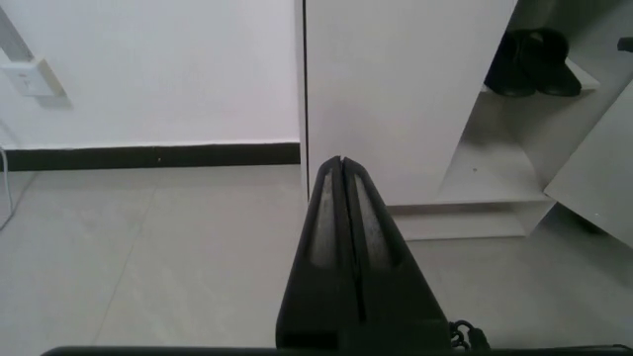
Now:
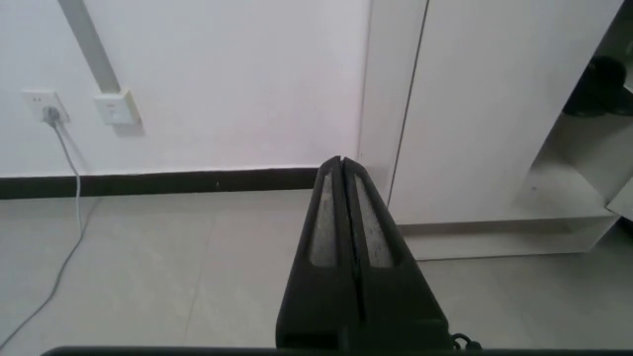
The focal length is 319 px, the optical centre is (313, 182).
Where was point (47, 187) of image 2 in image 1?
out of view
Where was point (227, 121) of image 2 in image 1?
[156, 93]
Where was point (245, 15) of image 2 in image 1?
out of view
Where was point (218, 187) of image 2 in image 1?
[156, 162]
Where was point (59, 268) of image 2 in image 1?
out of view
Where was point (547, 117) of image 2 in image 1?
[464, 94]
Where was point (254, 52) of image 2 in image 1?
[172, 19]
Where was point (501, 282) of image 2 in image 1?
[435, 265]
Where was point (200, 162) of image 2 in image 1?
[134, 137]
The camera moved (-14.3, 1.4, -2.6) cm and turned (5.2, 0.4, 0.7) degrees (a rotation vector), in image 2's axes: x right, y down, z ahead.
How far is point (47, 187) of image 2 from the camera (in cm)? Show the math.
Same point in image 1: out of view, so can't triangulate
Estimated depth ≈ 74.1 cm
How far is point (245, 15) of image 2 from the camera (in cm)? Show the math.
Same point in image 1: out of view, so can't triangulate
Estimated depth ≈ 56.4 cm
